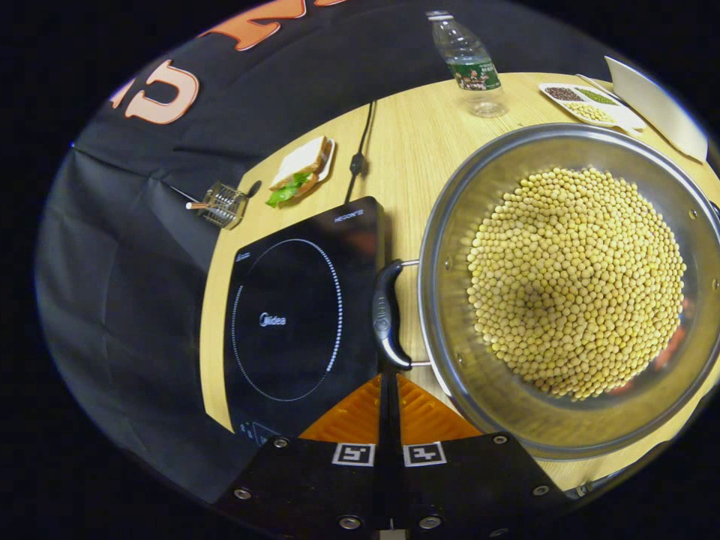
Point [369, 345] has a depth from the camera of 7 in.
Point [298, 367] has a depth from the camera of 8 in.
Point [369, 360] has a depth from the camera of 7 in.
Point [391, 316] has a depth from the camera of 7 in.
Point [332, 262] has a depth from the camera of 9 in.
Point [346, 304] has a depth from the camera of 8 in.
